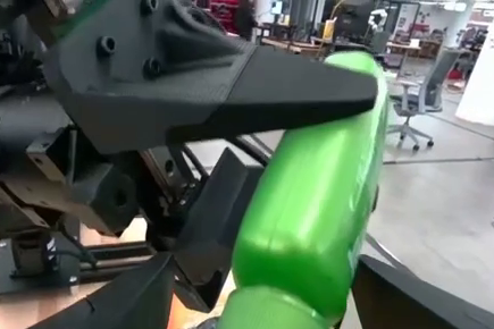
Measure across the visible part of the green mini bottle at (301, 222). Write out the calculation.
True size ≈ 2.7 cm
Edges: (248, 208), (362, 239)
Apparent size = √((362 − 248)² + (239 − 208)²) = 118 px
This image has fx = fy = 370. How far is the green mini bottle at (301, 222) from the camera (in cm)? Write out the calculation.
Distance = focal length × true size / apparent size = 370 × 2.7 / 118 = 8.5 cm
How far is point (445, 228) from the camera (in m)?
2.863
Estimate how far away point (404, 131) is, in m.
4.996
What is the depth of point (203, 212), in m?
0.153
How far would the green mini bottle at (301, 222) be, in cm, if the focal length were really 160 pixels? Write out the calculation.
Distance = focal length × true size / apparent size = 160 × 2.7 / 118 = 3.7 cm
